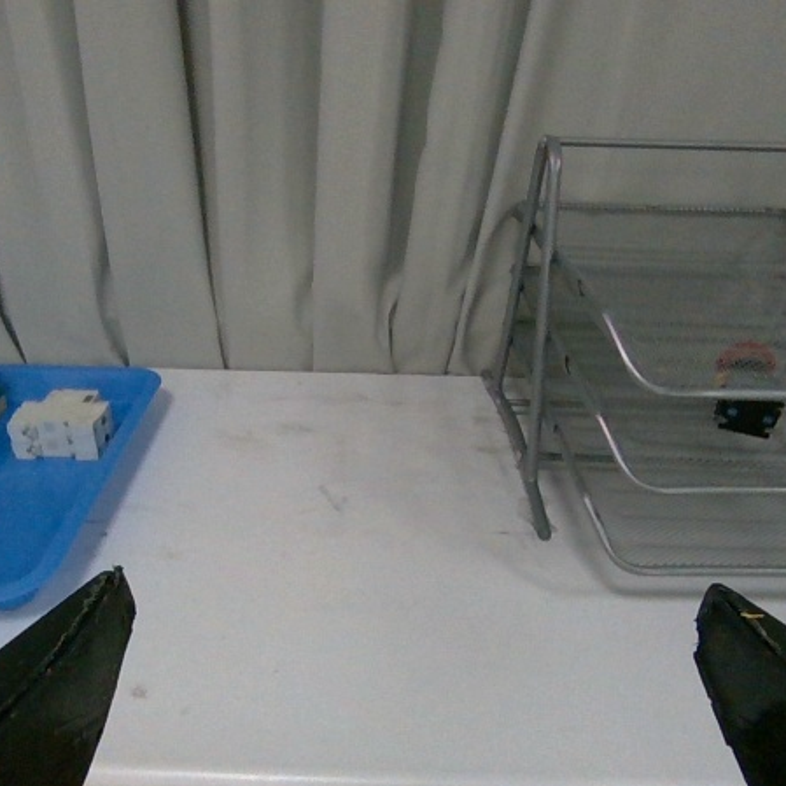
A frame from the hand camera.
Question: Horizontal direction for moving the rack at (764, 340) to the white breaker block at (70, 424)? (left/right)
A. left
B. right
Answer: A

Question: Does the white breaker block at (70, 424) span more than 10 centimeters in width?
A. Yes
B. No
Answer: B

